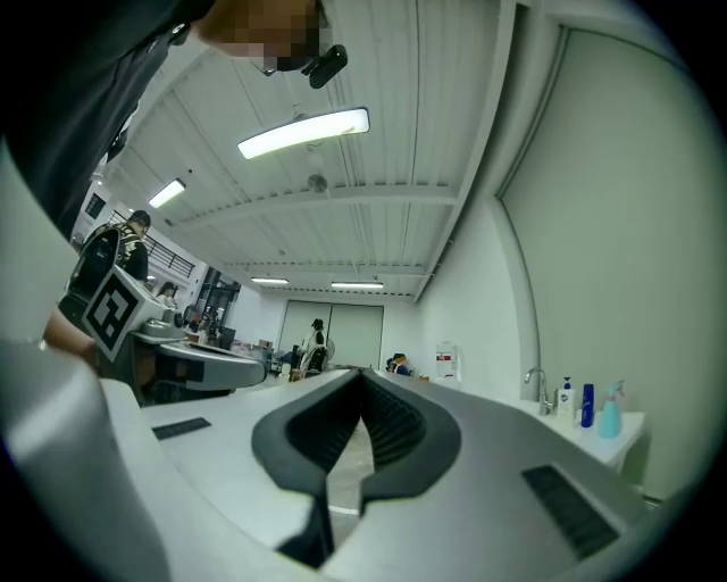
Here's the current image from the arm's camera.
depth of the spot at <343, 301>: 4.97 m
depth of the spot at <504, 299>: 1.05 m
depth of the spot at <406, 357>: 4.30 m
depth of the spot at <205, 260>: 3.40 m
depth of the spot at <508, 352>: 0.94 m
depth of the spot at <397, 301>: 4.91 m
